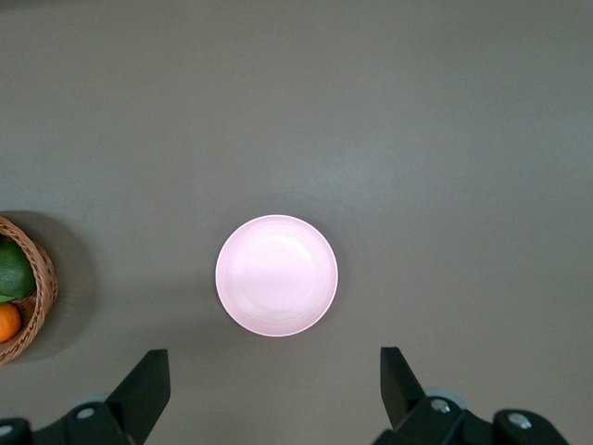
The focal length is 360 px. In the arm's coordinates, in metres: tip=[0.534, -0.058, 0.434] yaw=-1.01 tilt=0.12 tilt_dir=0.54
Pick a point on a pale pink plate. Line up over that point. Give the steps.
Pale pink plate: pixel (276, 266)
Where the gripper would land: (289, 260)
Error right in the image: about -0.022 m
Error up in the image: about -0.010 m
Image right, in the arm's axes = (cos(yaw), sin(yaw)) = (cos(-1.01), sin(-1.01)) = (0.532, -0.847)
Image up, in the arm's axes = (-sin(yaw), cos(yaw)) = (0.847, 0.532)
Move = error right * image right + error up * image up = -0.022 * (0.532, -0.847) + (-0.010) * (0.847, 0.532) = (-0.020, 0.013) m
New position = tip + move = (0.534, -0.058) + (-0.020, 0.013) = (0.514, -0.045) m
Length of the move = sqrt((-0.020)^2 + 0.013^2) = 0.024 m
Lined up to begin with (within 0.02 m)? 0.024 >= 0.02, so no
